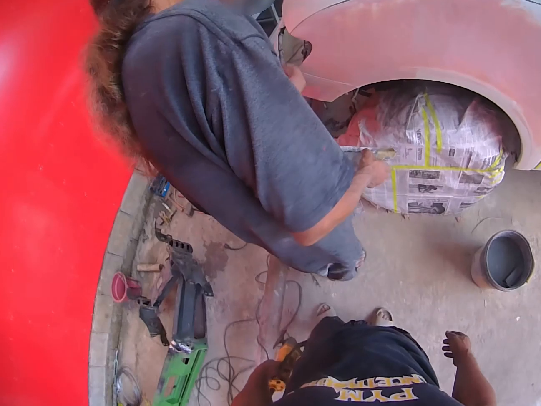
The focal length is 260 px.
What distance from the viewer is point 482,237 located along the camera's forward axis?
43.77 inches

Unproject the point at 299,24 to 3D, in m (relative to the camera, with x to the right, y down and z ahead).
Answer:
(0.074, -0.585, 0.683)

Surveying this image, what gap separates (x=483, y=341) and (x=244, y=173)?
5.148 feet

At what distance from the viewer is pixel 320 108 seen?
202.6cm

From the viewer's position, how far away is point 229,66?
207mm

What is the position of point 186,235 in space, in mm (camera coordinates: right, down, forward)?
(-708, 264, 2035)

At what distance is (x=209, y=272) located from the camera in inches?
71.43

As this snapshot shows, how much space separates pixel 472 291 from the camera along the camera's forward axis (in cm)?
105.2

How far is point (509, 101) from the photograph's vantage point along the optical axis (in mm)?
453

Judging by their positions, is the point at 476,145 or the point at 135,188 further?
the point at 135,188

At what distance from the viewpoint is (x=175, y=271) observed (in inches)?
67.07

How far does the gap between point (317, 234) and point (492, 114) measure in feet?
2.96

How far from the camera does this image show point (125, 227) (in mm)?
2152

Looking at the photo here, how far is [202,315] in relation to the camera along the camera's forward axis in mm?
1675

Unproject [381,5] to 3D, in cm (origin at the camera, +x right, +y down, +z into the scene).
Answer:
(27.0, -53.1, 47.7)

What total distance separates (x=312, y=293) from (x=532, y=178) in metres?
1.66

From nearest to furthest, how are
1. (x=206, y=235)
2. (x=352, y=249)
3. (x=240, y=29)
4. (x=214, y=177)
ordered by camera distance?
(x=240, y=29) → (x=214, y=177) → (x=352, y=249) → (x=206, y=235)

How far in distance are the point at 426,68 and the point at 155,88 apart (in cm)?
67.2

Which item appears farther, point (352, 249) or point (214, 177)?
point (352, 249)

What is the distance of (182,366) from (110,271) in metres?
1.10

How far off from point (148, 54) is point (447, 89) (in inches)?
38.85

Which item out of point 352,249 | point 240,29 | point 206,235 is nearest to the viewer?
point 240,29

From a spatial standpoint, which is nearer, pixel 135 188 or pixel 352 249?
pixel 352 249
